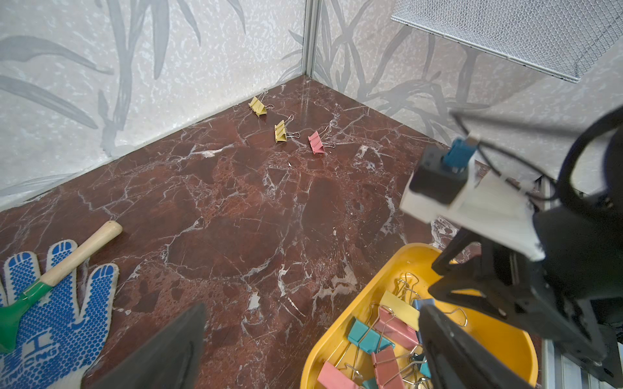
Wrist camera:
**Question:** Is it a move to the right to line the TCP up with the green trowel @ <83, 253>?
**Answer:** No.

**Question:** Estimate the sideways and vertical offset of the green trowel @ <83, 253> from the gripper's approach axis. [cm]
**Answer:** 29.4 left; 10.6 down

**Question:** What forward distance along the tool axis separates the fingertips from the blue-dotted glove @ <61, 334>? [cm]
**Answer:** 8.6

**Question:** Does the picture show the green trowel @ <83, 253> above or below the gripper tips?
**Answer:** Above.

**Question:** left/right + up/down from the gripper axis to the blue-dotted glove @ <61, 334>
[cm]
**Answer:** 27.2 left; 14.9 down

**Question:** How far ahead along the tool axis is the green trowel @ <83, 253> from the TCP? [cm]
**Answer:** 15.8

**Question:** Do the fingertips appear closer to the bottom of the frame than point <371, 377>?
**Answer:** No.

